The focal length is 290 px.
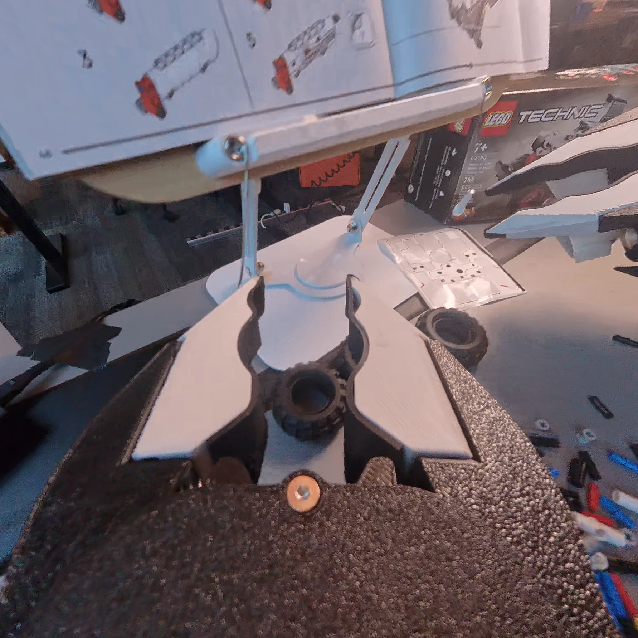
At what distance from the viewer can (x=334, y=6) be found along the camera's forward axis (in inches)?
5.66

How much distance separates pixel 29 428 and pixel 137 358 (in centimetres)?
8.2

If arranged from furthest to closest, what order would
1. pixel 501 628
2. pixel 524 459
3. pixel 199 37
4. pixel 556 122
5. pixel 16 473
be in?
pixel 556 122, pixel 16 473, pixel 199 37, pixel 524 459, pixel 501 628

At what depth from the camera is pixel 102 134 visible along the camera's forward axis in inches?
4.47

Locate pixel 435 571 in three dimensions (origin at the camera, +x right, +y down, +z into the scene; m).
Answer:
(0.017, 0.038, 0.045)

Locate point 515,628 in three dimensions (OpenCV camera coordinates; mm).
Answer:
(26, 41, 40)

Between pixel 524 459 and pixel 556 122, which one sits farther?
pixel 556 122

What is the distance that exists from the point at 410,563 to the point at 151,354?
0.863 ft

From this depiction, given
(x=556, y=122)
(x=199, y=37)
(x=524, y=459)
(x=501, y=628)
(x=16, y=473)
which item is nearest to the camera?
(x=501, y=628)

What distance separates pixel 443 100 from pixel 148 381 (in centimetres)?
22.7

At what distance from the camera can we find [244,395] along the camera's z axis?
2.98 inches

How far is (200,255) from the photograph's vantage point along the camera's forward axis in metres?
1.50

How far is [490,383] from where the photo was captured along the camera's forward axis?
0.23m

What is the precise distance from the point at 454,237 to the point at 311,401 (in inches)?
10.65

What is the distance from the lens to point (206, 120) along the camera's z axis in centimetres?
12.9

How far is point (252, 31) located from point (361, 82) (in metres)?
0.06

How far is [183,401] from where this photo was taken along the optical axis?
0.241 ft

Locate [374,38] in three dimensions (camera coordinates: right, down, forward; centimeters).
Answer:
(3.1, -15.9, 15.9)

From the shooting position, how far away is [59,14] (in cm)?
9.9

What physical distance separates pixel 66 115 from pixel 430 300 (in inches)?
11.15

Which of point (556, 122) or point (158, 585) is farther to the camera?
point (556, 122)

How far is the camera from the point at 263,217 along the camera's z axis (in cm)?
168.1

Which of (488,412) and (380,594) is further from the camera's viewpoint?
(488,412)
